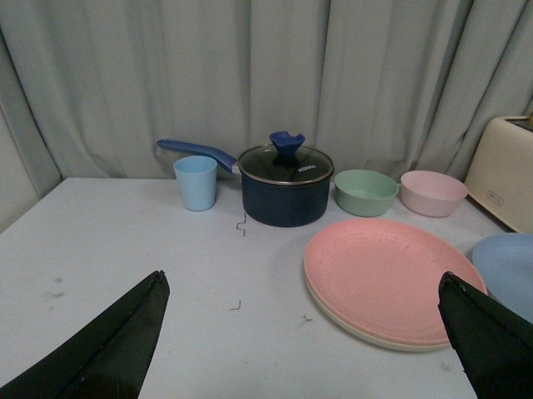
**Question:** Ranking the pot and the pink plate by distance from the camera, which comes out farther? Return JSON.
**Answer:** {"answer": "pot"}

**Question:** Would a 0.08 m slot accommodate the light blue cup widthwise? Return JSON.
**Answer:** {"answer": true}

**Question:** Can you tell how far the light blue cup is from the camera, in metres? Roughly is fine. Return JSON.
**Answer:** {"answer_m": 0.62}

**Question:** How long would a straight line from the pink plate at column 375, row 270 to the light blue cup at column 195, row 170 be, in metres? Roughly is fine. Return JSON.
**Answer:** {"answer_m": 0.36}

